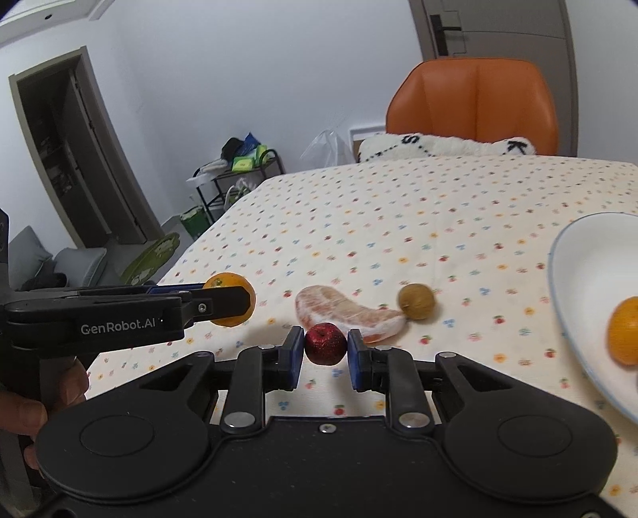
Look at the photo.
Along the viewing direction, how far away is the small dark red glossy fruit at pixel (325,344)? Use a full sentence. In camera coordinates, the small dark red glossy fruit at pixel (325,344) has a depth of 127 mm.
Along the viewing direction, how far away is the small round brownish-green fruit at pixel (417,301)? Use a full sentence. In camera coordinates, the small round brownish-green fruit at pixel (417,301) has a depth of 193 mm.
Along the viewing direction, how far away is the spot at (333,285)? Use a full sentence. In camera coordinates, the spot at (333,285) has a depth of 257 mm.
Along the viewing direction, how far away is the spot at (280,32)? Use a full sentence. In camera coordinates, the spot at (280,32) has a depth of 1312 mm.
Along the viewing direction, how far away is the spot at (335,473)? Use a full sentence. In camera coordinates, the spot at (335,473) has a depth of 43 mm.
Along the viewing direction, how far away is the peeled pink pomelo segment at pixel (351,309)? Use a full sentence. In camera coordinates, the peeled pink pomelo segment at pixel (351,309) has a depth of 211 mm.
